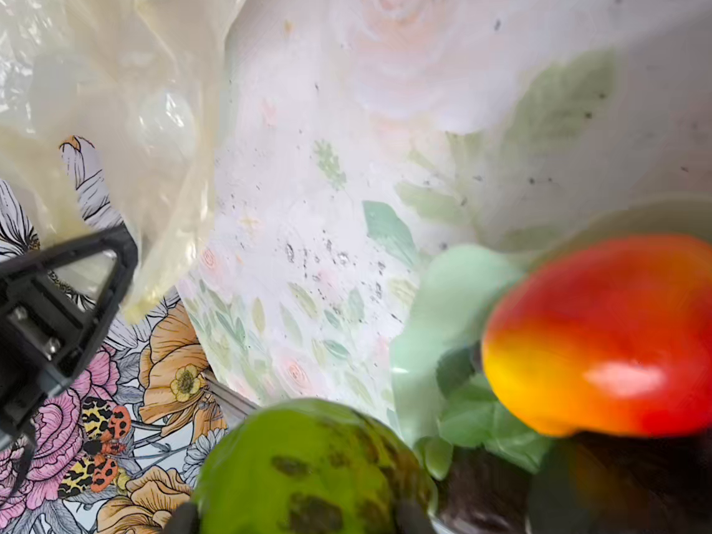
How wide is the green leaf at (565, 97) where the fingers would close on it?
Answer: 27 mm.
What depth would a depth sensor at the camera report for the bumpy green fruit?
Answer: 84 mm.
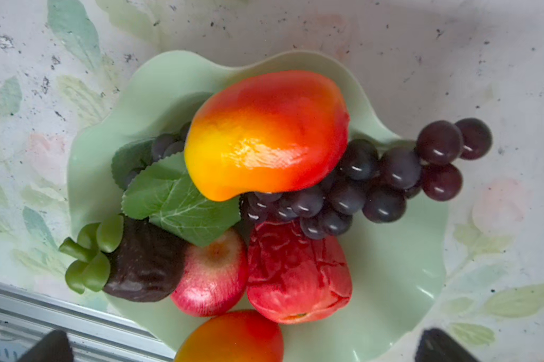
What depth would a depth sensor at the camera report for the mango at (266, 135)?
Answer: 141 mm.
